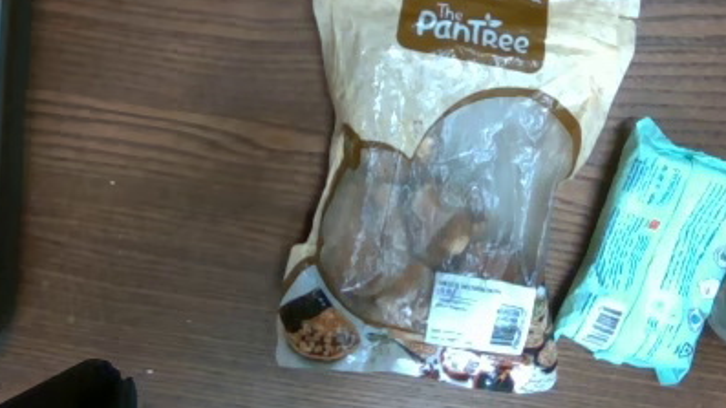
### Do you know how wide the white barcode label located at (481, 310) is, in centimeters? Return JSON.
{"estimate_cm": 4.8}

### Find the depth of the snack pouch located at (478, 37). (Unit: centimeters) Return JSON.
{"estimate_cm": 27.7}

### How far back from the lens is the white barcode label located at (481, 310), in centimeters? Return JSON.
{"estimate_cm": 28.6}

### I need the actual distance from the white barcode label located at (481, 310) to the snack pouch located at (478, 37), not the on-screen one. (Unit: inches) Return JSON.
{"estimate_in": 5.1}

